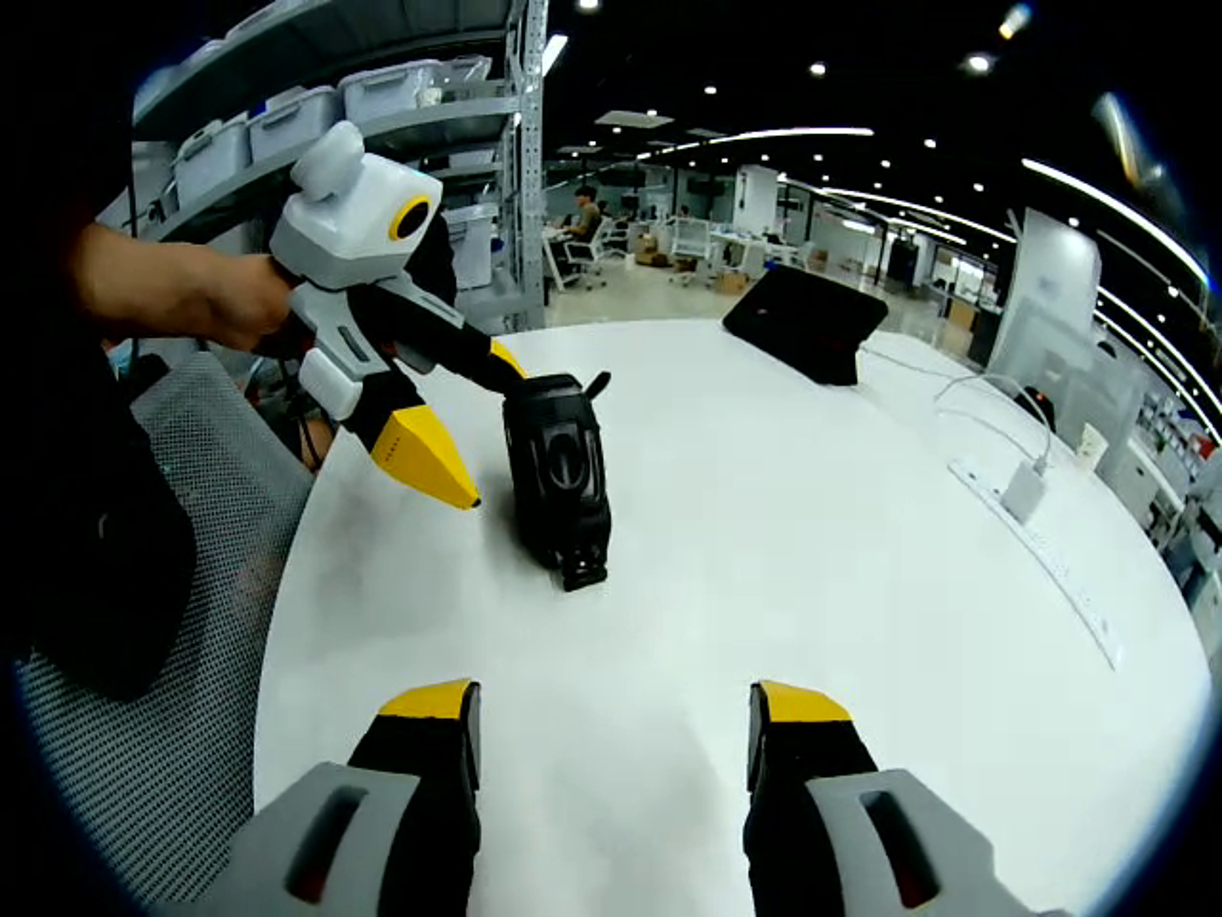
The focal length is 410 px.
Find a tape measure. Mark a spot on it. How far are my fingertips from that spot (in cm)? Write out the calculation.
Where the fingertips would meet: pixel (626, 671), depth ≈ 12.5 cm
Tape measure: pixel (556, 469), depth ≈ 18.9 cm
Ahead = object depth - fingertip depth = 18.9 - 12.5 = 6.4 cm
Right of the fingertips ≈ -3.1 cm
Down from the fingertips ≈ -7.0 cm
Total distance = √(ahead² + right² + down²) = √(6.4² + (-3.1)² + (-7.0)²) = 10.0 cm
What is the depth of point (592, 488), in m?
0.198
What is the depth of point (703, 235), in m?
4.059
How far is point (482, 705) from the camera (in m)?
0.154
